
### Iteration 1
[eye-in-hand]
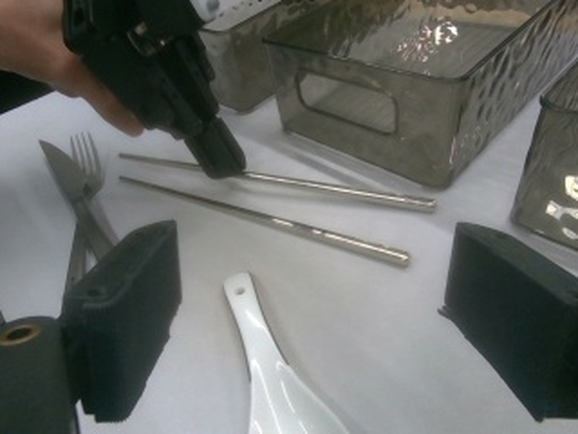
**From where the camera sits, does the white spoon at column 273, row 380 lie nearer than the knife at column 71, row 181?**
Yes


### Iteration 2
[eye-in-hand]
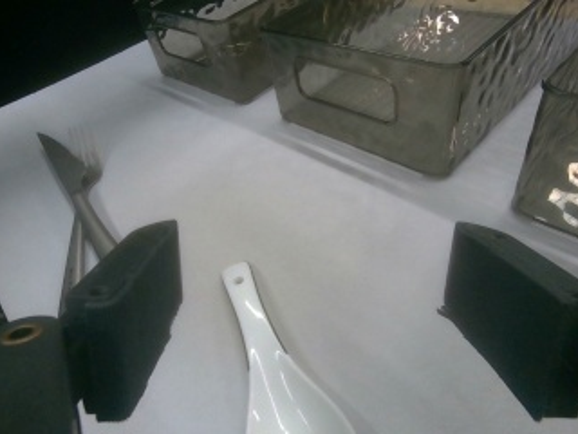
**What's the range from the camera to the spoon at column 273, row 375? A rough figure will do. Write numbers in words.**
Eighteen centimetres

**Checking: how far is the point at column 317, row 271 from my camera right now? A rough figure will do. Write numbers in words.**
Twenty-two centimetres

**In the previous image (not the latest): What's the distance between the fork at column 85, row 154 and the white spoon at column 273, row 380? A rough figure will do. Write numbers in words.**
Twenty-nine centimetres

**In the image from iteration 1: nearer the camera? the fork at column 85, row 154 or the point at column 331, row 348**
The point at column 331, row 348

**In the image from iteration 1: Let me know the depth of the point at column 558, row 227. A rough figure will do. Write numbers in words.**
Twenty centimetres

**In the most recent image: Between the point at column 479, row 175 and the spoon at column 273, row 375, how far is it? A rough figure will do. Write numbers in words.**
Seventeen centimetres

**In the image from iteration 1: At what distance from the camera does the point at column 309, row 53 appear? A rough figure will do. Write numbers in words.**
Twenty-six centimetres

